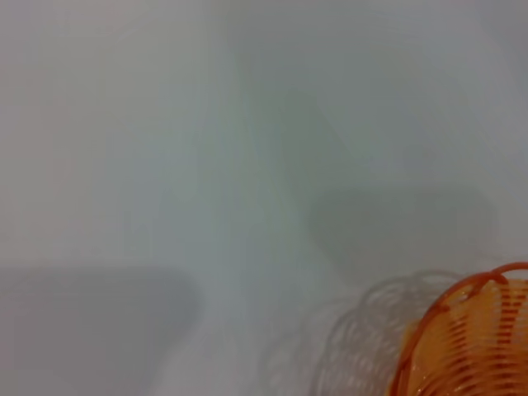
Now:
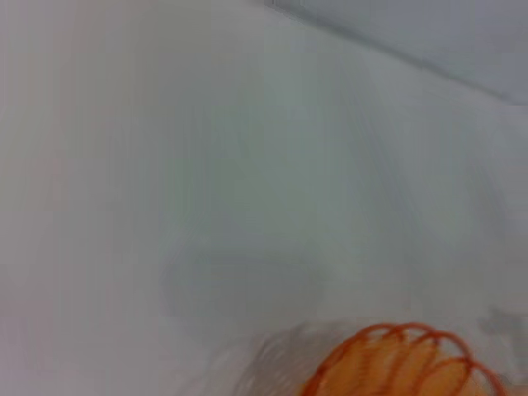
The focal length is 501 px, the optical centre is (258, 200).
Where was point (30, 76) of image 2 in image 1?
[223, 92]
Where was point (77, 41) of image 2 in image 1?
[251, 43]
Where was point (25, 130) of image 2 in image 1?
[234, 147]
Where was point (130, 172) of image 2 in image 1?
[333, 162]
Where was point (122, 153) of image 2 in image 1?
[320, 144]
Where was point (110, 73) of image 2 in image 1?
[287, 65]
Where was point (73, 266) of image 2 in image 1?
[310, 268]
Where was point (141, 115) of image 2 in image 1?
[326, 100]
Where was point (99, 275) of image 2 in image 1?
[335, 272]
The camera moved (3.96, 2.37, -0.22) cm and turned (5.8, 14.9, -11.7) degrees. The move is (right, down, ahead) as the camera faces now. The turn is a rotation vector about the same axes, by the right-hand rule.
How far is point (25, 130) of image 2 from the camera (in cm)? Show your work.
In image 1: (234, 147)
Lens distortion: small
With the camera's turn undone = (234, 147) rotated by (-5.8, -14.9, 11.7) degrees = (107, 179)
Parallax in x = 107 - 25 = 82 px
Pixels from centre = 107 - 258 = -151 px
Depth = (focal length * move right - pixels from centre * move ahead) / parallax = (501 * 3.96 - (-151) * (-0.22)) / 82 = (1983.96 - 33.22) / 82 = 1950.74 / 82 = 23.8 cm
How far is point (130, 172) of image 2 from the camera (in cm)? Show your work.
In image 1: (333, 162)
Lens distortion: small
With the camera's turn undone = (333, 162) rotated by (-5.8, -14.9, 11.7) degrees = (204, 215)
Parallax in x = 204 - 130 = 74 px
Pixels from centre = 204 - 258 = -54 px
Depth = (focal length * move right - pixels from centre * move ahead) / parallax = (501 * 3.96 - (-54) * (-0.22)) / 74 = (1983.96 - 11.88) / 74 = 1972.08 / 74 = 26.6 cm
